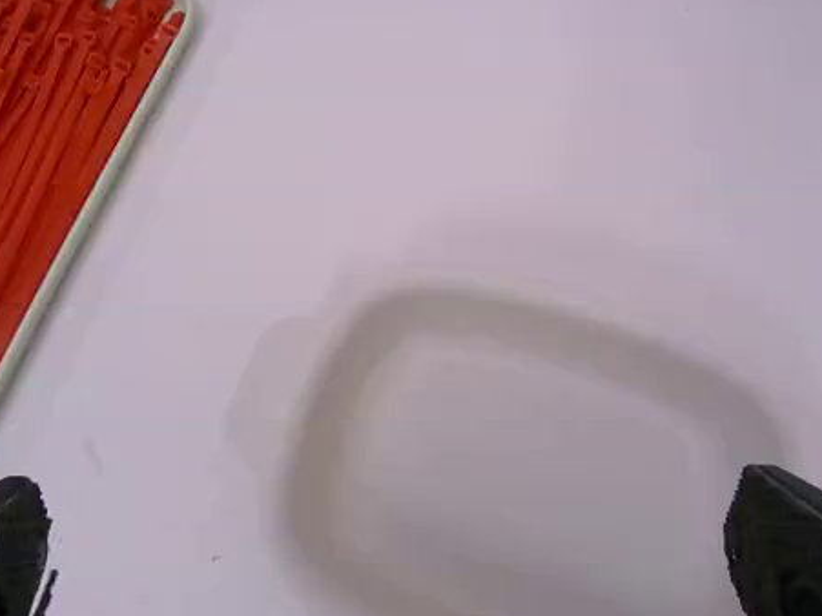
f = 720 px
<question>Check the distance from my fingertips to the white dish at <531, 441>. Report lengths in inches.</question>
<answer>roughly 8.7 inches</answer>
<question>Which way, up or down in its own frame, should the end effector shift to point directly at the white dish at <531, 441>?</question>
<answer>down</answer>
